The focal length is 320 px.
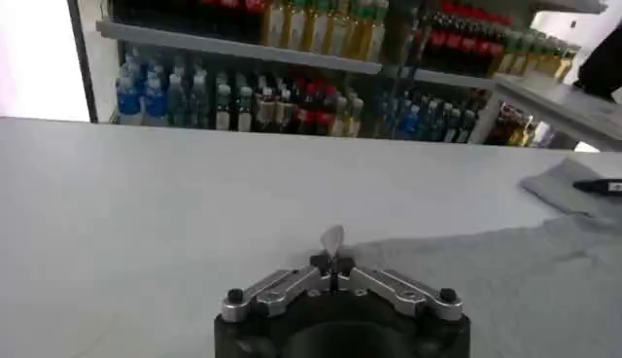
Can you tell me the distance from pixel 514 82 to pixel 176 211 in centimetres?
122.8

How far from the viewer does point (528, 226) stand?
0.322 meters

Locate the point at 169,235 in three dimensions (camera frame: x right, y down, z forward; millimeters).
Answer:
(-96, 36, 217)

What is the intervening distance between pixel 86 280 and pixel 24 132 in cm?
18.8

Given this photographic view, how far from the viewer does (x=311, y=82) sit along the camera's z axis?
1192mm

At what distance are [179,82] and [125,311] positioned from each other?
3.144 ft

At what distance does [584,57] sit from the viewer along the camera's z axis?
1.482 meters

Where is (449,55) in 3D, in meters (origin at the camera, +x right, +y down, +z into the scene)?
(0.546, -0.505, 1.266)

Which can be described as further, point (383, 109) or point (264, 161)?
point (383, 109)

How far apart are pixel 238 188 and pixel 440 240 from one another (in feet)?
0.586

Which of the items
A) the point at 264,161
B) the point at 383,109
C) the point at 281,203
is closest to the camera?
the point at 281,203

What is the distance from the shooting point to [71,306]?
0.164 metres

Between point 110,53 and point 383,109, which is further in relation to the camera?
point 383,109

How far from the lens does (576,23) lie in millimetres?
1505

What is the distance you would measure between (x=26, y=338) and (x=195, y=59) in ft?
3.810

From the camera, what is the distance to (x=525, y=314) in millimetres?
223

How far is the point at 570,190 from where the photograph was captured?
416 mm

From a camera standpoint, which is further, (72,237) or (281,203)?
(281,203)

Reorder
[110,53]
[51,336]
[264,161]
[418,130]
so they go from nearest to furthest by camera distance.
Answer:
[51,336] → [264,161] → [110,53] → [418,130]

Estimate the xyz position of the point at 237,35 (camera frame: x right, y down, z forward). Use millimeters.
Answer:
(-232, -460, 996)

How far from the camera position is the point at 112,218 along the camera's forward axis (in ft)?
0.718

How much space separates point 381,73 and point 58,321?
1.187m

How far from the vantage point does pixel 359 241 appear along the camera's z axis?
251 millimetres
